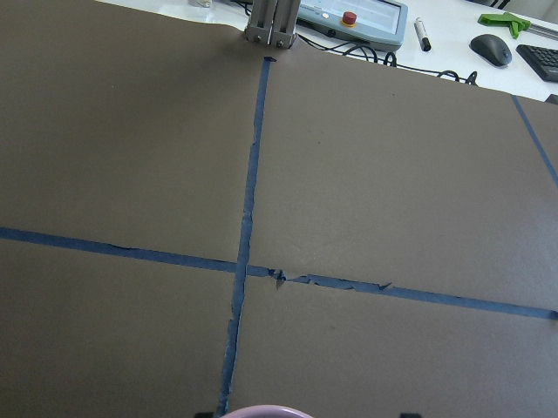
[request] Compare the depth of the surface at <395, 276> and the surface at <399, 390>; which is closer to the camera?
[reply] surface at <399, 390>
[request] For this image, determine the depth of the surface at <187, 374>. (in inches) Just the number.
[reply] 11.3
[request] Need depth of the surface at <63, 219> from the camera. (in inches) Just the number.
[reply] 13.5
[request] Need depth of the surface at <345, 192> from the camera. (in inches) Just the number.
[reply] 17.1
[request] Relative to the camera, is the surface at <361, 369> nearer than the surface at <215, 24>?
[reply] Yes
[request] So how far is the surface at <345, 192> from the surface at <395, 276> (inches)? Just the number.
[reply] 4.2
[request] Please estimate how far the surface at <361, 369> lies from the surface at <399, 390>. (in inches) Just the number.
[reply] 1.3
